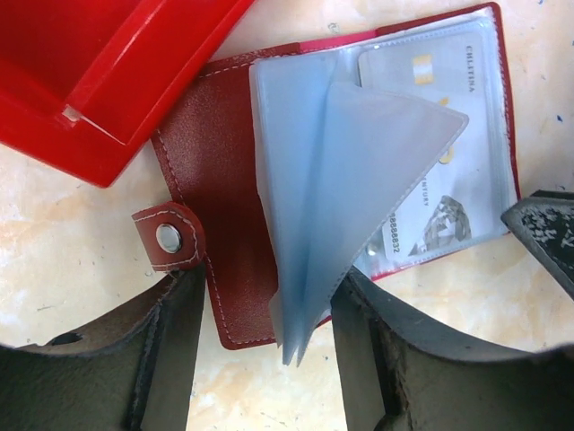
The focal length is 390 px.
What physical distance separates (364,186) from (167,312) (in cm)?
7.6

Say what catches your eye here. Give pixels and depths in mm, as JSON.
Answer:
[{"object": "bright red plastic bin", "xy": [14, 81], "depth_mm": 90}]

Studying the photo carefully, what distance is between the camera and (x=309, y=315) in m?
0.13

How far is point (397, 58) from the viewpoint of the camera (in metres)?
0.16

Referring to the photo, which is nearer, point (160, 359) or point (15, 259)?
point (160, 359)

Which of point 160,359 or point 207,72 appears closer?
point 160,359

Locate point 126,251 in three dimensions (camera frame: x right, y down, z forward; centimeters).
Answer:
(-6.3, 1.4, 14.8)

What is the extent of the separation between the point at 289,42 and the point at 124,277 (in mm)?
113

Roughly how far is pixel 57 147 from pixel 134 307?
0.04 m

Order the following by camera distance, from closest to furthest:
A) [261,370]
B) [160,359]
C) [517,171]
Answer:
1. [160,359]
2. [261,370]
3. [517,171]

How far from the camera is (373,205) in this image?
0.430 feet

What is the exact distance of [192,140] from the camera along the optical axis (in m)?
0.14

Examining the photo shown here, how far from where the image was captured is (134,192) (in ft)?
0.48

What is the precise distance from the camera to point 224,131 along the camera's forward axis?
5.71 inches

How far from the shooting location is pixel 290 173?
0.13 metres

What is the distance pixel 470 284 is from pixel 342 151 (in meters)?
0.11

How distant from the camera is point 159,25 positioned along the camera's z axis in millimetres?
100

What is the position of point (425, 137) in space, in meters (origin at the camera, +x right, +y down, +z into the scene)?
(0.047, -0.026, 0.134)
